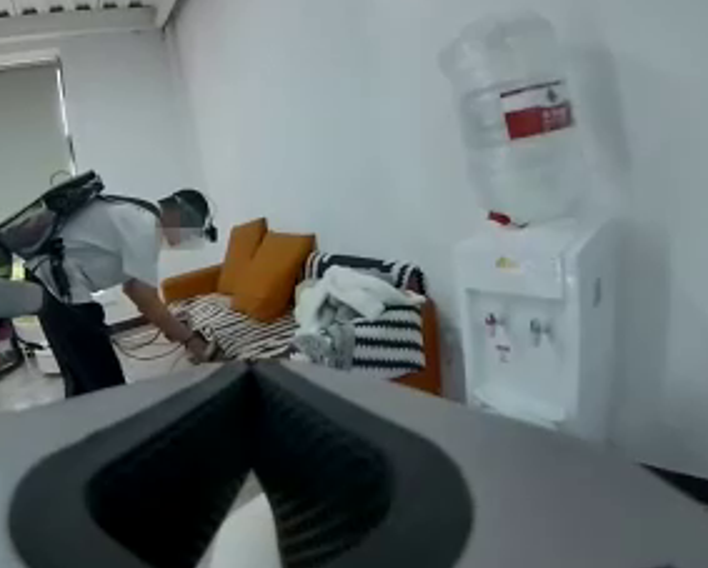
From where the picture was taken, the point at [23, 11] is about one hundred sixty-eight centimetres away.
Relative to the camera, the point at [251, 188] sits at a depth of two hundred twenty-nine centimetres.
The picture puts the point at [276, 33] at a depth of one hundred fifty-seven centimetres.
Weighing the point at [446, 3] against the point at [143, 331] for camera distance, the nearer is the point at [446, 3].
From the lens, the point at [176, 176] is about two hundred eighty-four centimetres away.
